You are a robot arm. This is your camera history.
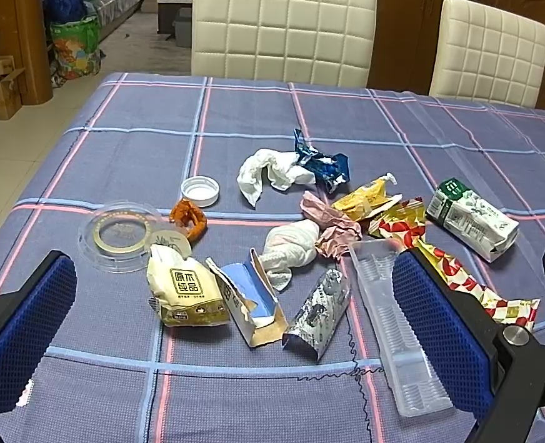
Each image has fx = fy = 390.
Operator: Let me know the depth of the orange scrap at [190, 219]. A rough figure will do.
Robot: That's 37 centimetres.
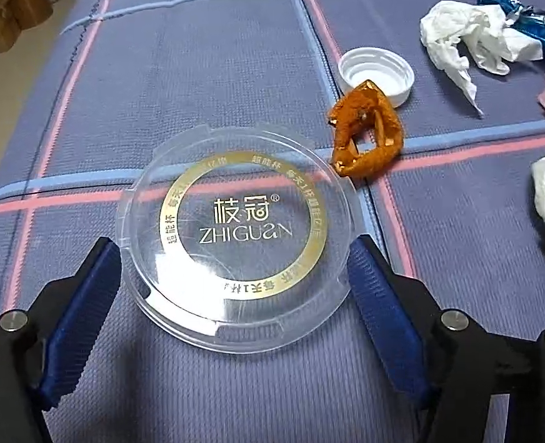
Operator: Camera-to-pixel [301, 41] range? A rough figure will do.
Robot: I'd say 21 centimetres.
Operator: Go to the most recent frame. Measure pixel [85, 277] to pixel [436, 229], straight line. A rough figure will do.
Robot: Close to 13 centimetres.
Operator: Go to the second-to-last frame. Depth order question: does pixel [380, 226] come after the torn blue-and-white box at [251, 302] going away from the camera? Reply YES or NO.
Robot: YES
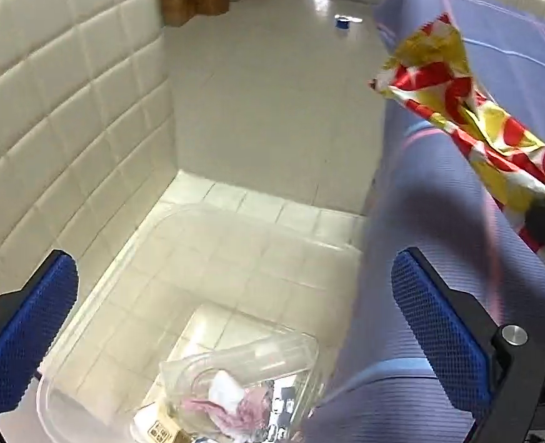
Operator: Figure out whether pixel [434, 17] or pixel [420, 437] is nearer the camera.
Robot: Pixel [420, 437] sits closer.
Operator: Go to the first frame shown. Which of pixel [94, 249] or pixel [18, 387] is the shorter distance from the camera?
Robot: Pixel [18, 387] is closest.
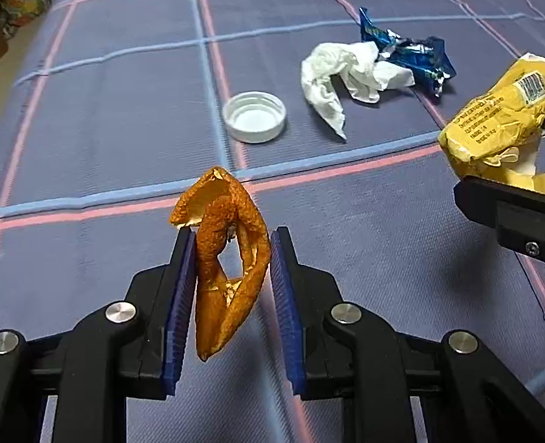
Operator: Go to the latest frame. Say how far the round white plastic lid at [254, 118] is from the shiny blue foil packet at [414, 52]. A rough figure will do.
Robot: About 14 centimetres, straight-line.
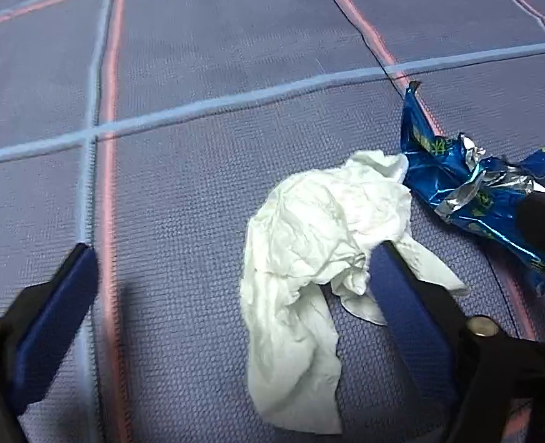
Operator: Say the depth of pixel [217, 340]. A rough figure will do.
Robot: Depth: 12 centimetres.
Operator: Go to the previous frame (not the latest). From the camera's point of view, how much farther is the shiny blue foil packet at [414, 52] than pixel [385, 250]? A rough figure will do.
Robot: That's about 6 centimetres.
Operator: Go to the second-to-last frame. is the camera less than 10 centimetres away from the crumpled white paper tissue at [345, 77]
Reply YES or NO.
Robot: NO
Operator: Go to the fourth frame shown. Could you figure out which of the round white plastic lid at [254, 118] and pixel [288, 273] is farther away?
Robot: My answer is the round white plastic lid at [254, 118].
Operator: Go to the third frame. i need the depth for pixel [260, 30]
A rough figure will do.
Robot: I'd say 190 centimetres.
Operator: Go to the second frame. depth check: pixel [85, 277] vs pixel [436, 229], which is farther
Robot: That's pixel [436, 229].
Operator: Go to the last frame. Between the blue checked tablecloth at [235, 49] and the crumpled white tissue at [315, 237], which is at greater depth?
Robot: It's the blue checked tablecloth.
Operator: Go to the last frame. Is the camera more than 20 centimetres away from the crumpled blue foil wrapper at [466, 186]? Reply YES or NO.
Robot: NO
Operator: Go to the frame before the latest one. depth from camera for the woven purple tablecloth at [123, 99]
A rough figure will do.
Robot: Maybe 26 centimetres.
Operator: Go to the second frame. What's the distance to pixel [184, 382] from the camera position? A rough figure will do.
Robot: It's about 12 centimetres away.
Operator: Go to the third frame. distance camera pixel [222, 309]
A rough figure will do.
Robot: Maybe 47 centimetres.
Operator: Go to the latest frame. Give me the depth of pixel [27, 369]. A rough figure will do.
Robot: Looks like 6 centimetres.
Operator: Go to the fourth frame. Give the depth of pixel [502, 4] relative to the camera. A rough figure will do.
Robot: Estimated at 38 centimetres.
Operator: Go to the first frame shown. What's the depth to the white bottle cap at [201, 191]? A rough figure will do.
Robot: The white bottle cap at [201, 191] sits about 40 centimetres away.
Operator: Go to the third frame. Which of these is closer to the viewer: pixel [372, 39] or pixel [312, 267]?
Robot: The nearer one is pixel [312, 267].
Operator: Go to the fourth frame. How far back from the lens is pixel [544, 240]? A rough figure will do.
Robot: Its depth is about 9 centimetres.
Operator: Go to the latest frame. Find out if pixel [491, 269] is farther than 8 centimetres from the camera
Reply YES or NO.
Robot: YES
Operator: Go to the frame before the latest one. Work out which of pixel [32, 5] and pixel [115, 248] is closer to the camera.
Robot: Pixel [115, 248].
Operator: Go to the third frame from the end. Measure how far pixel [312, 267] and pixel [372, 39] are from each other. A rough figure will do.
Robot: Estimated: 193 centimetres.
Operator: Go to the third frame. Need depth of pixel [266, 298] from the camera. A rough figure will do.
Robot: About 48 centimetres.
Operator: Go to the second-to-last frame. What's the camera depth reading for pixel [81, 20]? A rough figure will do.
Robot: The camera is 34 centimetres from pixel [81, 20].
